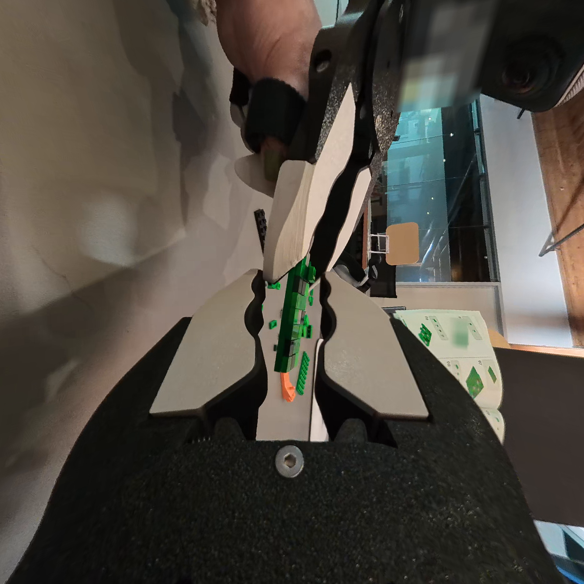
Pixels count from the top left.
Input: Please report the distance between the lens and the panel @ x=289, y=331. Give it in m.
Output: 0.12 m
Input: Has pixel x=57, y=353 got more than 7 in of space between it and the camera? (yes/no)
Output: no
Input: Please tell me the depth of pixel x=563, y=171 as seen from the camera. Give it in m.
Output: 3.47 m
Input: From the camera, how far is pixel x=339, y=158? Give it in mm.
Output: 118 mm
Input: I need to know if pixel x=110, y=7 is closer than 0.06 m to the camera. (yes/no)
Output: no
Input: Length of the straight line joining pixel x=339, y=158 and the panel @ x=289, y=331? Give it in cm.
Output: 9 cm
